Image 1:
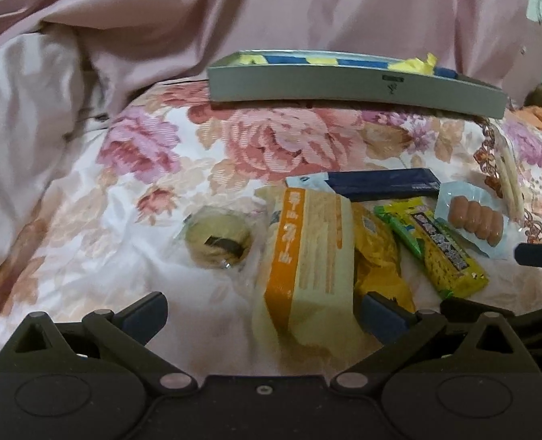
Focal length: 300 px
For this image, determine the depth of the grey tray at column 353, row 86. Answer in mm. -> 263 millimetres
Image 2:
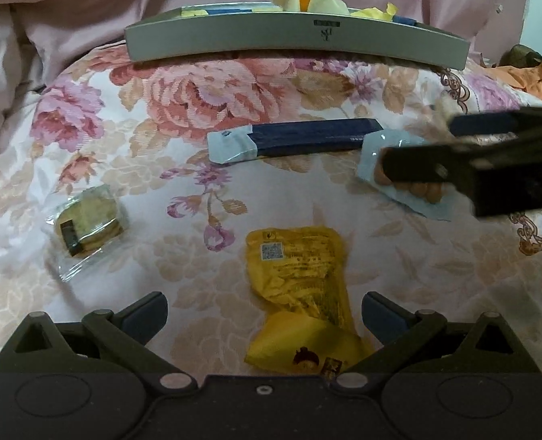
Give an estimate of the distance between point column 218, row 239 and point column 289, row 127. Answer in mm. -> 122 millimetres
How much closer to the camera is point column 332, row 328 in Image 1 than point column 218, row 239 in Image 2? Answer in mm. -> 45 millimetres
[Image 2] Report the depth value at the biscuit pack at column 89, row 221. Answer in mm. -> 167 millimetres
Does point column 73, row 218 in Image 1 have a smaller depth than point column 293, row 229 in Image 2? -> no
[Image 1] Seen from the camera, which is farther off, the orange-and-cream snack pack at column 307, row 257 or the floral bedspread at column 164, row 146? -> the floral bedspread
